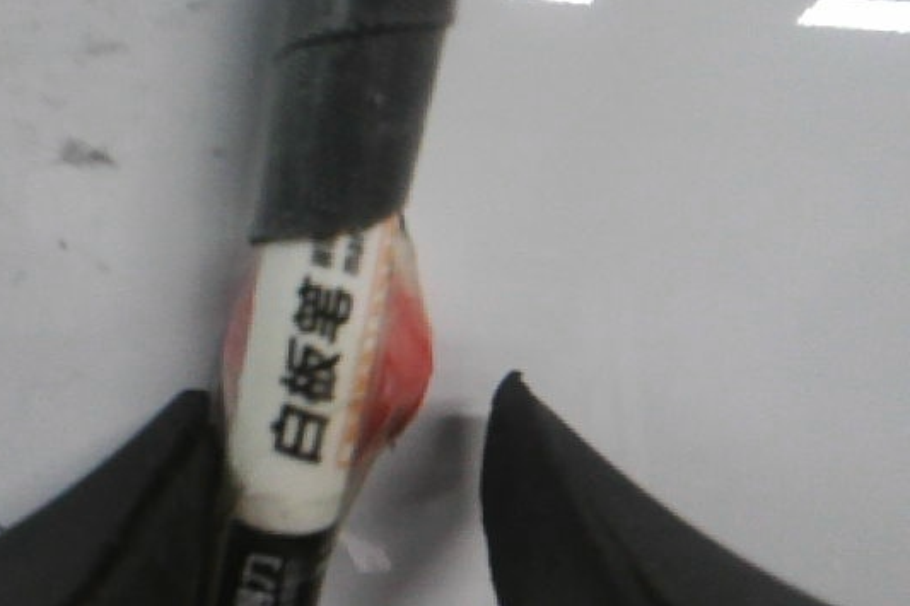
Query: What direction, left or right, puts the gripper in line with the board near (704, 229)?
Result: Right
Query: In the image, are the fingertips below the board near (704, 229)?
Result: Yes
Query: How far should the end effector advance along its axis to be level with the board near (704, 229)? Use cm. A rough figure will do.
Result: Roughly 2 centimeters
